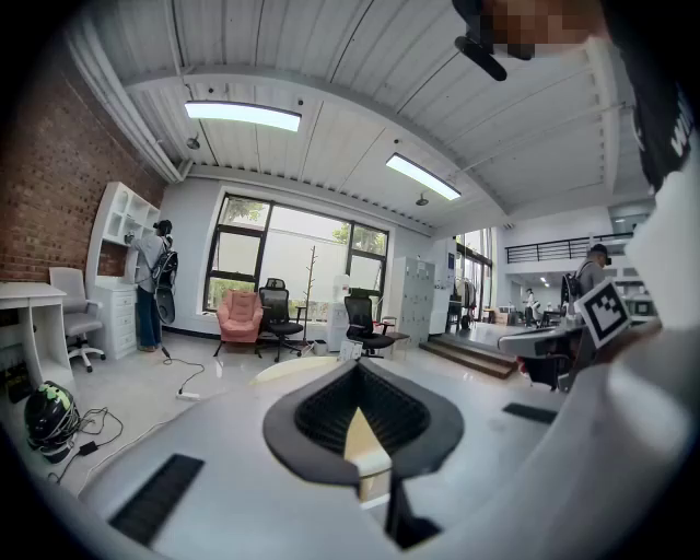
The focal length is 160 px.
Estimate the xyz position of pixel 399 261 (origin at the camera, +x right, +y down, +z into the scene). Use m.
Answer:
(0.967, -0.348, 3.313)

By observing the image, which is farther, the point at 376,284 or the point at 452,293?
the point at 452,293

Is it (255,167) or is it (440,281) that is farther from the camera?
(440,281)

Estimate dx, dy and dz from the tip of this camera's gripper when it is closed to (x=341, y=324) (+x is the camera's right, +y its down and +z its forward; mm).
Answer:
(-193, 714, 2595)

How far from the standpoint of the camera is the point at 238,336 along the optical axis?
185.8 cm

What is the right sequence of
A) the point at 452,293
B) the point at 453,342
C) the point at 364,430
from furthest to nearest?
1. the point at 452,293
2. the point at 453,342
3. the point at 364,430

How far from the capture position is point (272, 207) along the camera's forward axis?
9.493 ft

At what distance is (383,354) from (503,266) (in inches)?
205.59

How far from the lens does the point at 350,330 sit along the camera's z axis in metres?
2.238

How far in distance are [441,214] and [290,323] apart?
3707mm

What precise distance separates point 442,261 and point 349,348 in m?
4.402

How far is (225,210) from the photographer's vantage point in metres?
2.590

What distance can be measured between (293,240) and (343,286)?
1390 mm

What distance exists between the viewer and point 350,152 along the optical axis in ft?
6.390

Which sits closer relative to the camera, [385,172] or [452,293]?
[385,172]

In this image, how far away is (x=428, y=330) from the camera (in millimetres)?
3379

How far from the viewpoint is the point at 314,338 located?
275.5 cm

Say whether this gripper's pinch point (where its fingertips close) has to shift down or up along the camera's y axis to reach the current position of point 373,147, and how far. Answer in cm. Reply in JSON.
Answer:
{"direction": "up", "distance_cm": 177.5}

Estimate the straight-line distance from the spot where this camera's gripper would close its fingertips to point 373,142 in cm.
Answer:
241.9

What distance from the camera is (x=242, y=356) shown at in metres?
1.919

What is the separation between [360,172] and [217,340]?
3.599 meters

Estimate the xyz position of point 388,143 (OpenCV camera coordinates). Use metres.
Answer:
(0.454, -1.707, 1.714)

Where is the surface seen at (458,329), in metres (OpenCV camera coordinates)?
(2.951, 1.425, 4.027)

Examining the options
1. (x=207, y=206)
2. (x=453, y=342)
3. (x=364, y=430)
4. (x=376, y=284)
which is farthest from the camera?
(x=376, y=284)

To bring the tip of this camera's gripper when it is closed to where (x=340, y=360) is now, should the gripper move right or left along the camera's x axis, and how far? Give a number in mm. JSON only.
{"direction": "left", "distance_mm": 60}

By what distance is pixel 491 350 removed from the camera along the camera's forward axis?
235.7cm

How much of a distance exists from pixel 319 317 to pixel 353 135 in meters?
3.070
